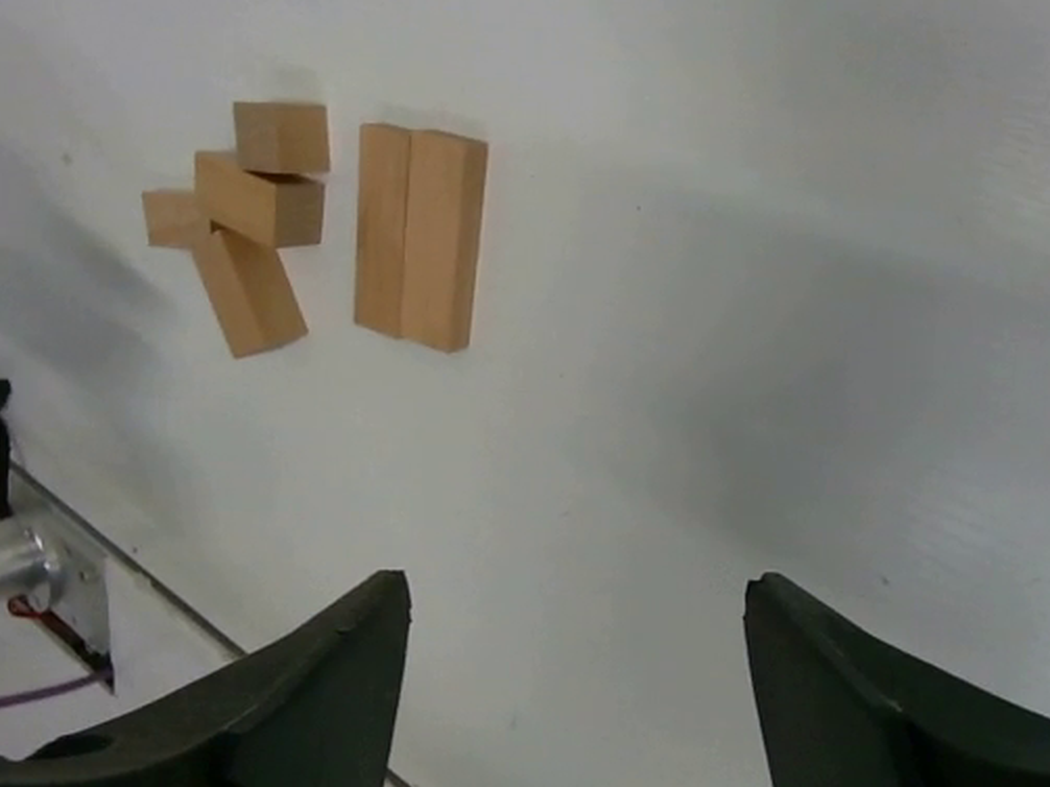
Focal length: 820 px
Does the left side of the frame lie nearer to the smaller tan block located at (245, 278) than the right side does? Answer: yes
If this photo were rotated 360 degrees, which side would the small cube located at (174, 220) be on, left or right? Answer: left
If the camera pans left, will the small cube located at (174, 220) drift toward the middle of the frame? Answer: yes
